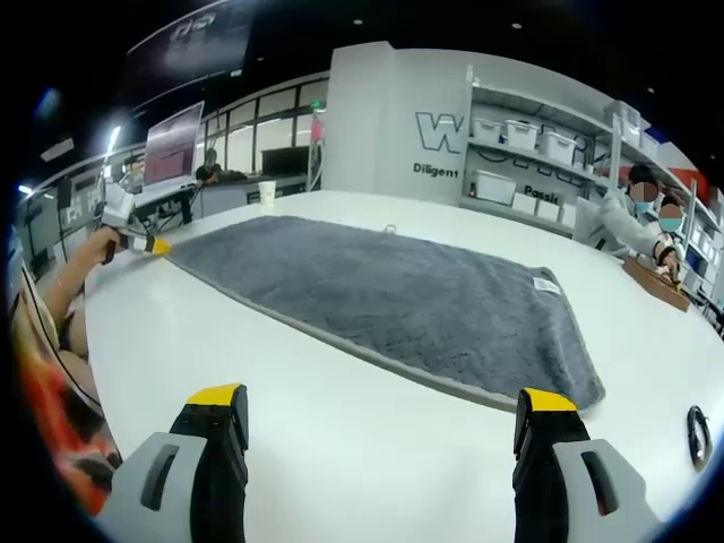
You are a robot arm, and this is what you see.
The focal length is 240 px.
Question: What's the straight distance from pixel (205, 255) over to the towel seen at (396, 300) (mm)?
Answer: 346 millimeters

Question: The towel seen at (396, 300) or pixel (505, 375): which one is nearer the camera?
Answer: pixel (505, 375)

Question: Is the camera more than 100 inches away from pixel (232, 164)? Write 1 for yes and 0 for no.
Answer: 1

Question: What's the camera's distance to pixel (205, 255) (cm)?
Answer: 34.9 centimeters

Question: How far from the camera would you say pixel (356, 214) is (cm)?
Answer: 68.5 centimeters

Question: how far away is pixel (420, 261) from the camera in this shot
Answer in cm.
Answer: 36.7 centimeters

